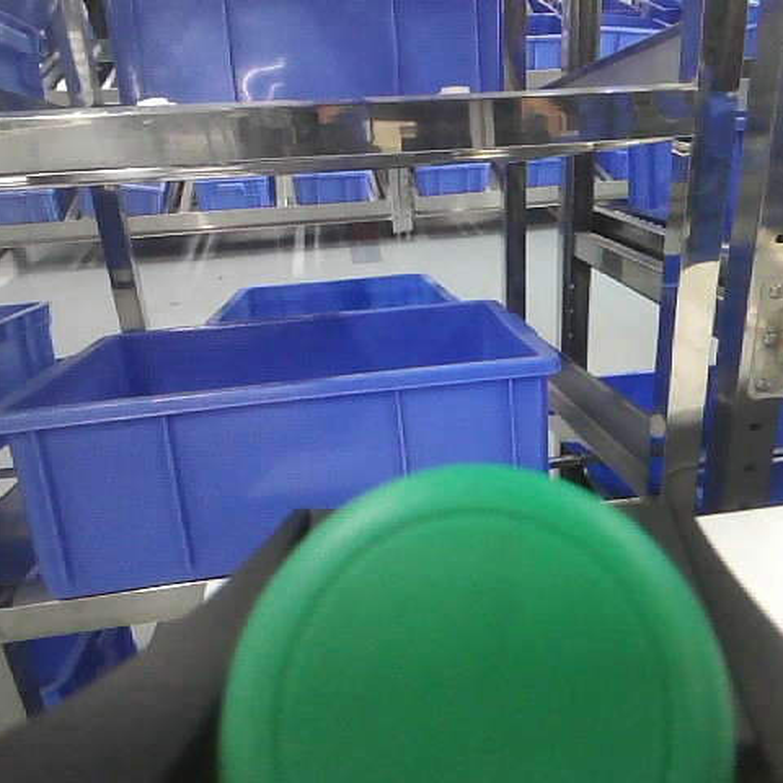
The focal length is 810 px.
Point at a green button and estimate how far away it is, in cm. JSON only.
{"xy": [477, 653], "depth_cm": 7.4}
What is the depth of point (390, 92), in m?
0.984
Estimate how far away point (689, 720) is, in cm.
7.3
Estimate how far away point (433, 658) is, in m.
0.073
